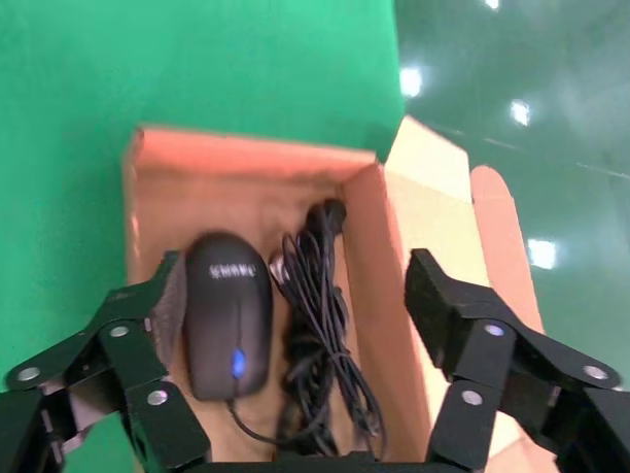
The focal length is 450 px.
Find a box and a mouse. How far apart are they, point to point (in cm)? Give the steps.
Box: at (208, 180), depth ≈ 32.5 cm
Mouse: at (230, 296), depth ≈ 28.3 cm
Difference across the image ≈ 8.2 cm
Depth difference = 32.5 - 28.3 = 4.2 cm
Straight-line distance = √(difference across the image² + depth difference²) = √(8.2² + 4.2²) = 9.2 cm
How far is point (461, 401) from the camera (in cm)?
8.6
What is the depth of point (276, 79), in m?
0.382
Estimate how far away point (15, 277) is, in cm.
25.3
